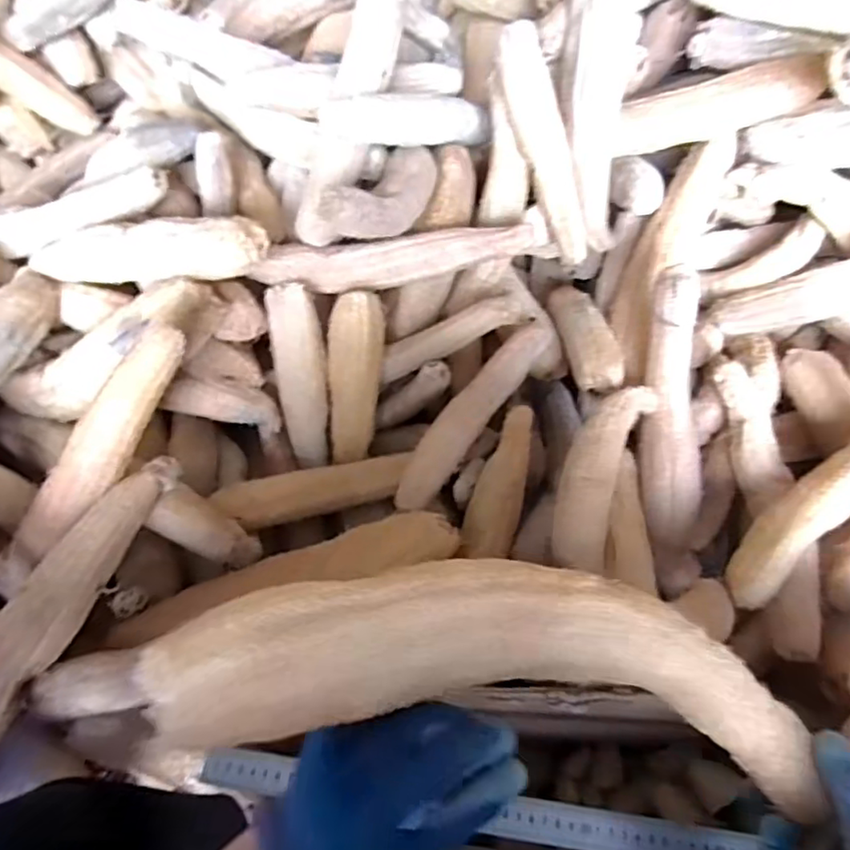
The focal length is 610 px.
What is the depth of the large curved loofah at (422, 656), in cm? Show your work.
Edge pixels: (33, 684), (816, 771)
Physical span: about 39.5 cm
Apparent span = sqrt((816 - 33)^2 + (771 - 684)^2) = 788 px
Distance from the camera = focal length * physical span / apparent span = 610 * 39.5 / 788 = 30.6 cm
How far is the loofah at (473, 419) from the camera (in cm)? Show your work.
Edge pixels: (539, 321), (397, 509)
Physical span: about 33.5 cm
Apparent span = sqrt((539 - 397)^2 + (509 - 321)^2) = 236 px
Distance from the camera = focal length * physical span / apparent span = 610 * 33.5 / 236 = 86.6 cm
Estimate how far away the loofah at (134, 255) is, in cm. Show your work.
Edge pixels: (28, 261), (268, 243)
Physical span: about 32.3 cm
Apparent span = sqrt((268 - 28)^2 + (261 - 243)^2) = 241 px
Distance from the camera = focal length * physical span / apparent span = 610 * 32.3 / 241 = 81.8 cm
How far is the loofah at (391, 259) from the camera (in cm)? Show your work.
Edge pixels: (248, 276), (535, 247)
Physical span: about 40.3 cm
Apparent span = sqrt((535 - 248)^2 + (276 - 247)^2) = 288 px
Distance from the camera = focal length * physical span / apparent span = 610 * 40.3 / 288 = 85.4 cm
